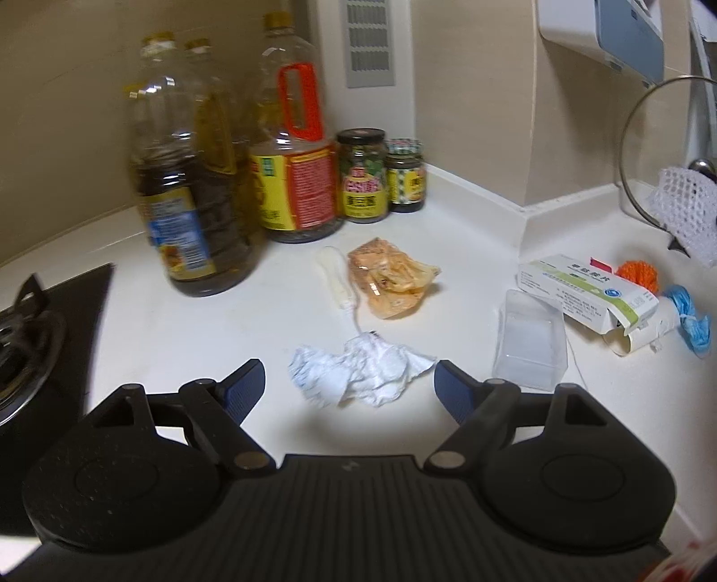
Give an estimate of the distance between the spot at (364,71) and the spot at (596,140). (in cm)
35.4
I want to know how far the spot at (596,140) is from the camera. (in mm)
352
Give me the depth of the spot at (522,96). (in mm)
281
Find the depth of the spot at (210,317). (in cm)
31.9
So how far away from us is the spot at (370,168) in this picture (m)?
0.409
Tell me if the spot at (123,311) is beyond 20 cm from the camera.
yes
